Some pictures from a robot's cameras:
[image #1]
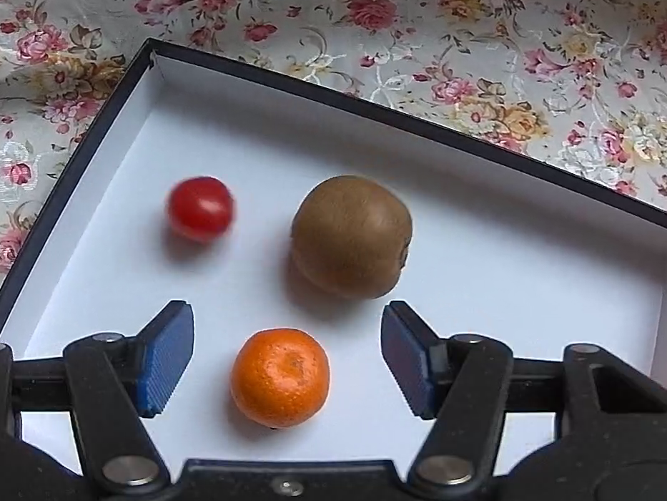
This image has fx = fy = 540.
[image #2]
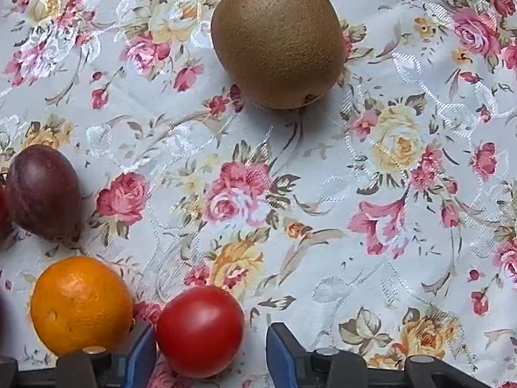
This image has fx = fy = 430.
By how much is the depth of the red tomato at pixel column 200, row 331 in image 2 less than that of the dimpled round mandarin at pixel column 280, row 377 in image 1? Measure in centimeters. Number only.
7.0

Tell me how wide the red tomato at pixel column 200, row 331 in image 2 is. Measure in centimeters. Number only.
3.0

